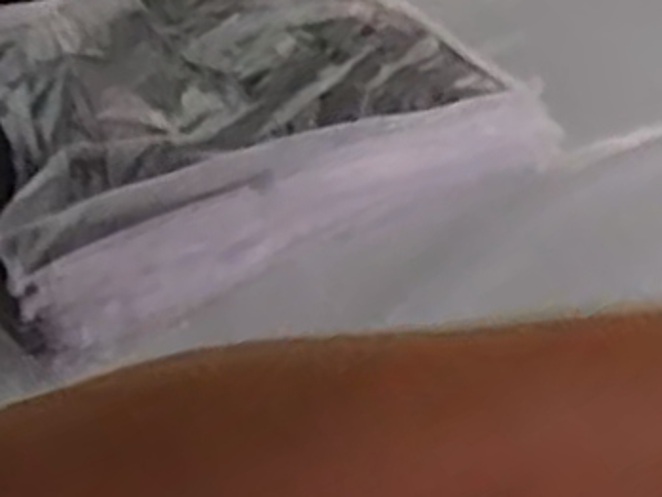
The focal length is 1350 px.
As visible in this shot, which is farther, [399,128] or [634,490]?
[399,128]

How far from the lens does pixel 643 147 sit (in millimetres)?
949

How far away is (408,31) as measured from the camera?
37.01 inches

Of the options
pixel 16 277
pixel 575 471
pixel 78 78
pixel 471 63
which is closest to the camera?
pixel 575 471

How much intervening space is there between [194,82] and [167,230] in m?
0.172

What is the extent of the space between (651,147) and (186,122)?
1.102ft

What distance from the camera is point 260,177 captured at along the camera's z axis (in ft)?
2.582

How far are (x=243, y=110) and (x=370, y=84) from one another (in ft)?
0.290

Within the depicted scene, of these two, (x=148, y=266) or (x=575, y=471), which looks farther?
(x=148, y=266)

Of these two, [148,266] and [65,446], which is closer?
[65,446]

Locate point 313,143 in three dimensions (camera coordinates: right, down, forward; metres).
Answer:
(-0.010, -0.063, 0.810)

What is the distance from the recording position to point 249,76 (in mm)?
891

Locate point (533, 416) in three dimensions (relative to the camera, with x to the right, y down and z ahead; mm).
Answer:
(44, 37, 295)

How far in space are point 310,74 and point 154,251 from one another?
199 mm

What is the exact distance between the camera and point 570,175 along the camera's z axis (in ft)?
3.029

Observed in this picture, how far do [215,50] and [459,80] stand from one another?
0.169m

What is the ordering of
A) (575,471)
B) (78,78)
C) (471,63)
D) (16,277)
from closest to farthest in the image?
(575,471) → (16,277) → (78,78) → (471,63)

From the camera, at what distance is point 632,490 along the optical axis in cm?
30.6

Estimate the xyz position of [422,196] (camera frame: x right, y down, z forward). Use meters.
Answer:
(0.059, -0.034, 0.873)

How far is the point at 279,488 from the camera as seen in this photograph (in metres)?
0.323

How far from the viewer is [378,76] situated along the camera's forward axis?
89.9 cm

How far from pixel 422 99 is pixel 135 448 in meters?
0.588

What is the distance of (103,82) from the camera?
83.8 centimetres
